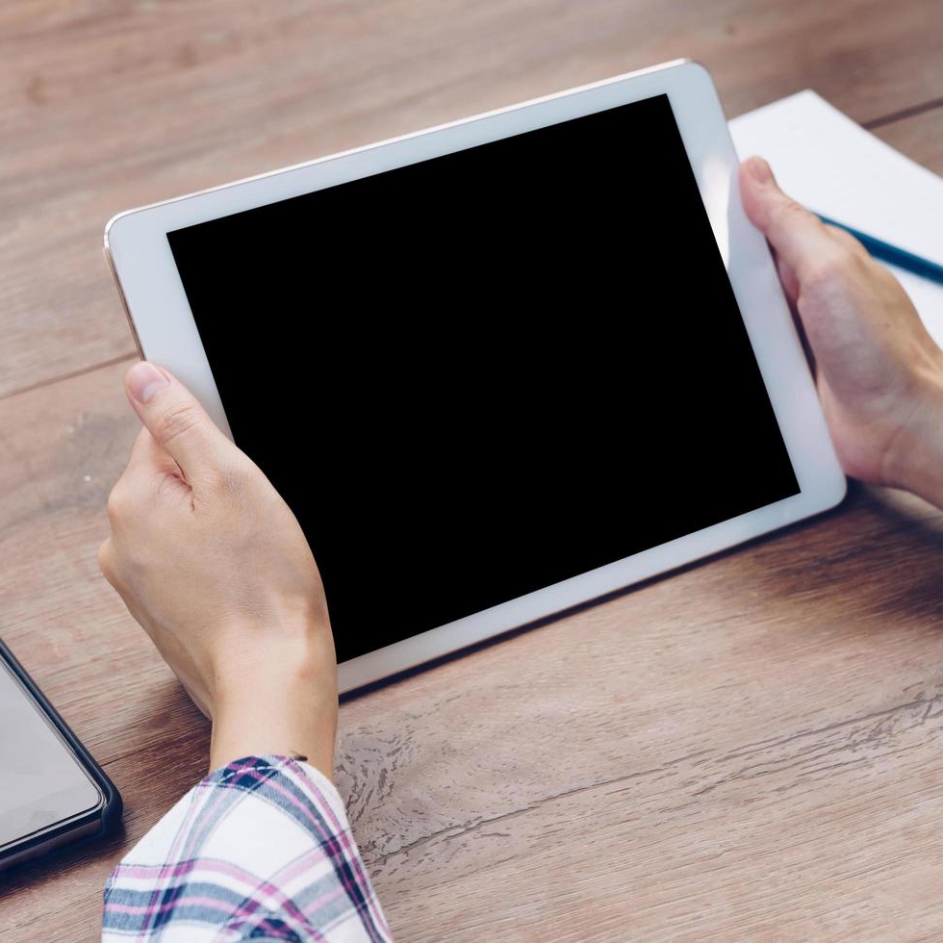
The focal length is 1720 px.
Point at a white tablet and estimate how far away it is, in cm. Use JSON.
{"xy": [496, 356], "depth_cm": 64.8}
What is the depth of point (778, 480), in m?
0.68
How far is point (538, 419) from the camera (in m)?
0.65
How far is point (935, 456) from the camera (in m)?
0.68
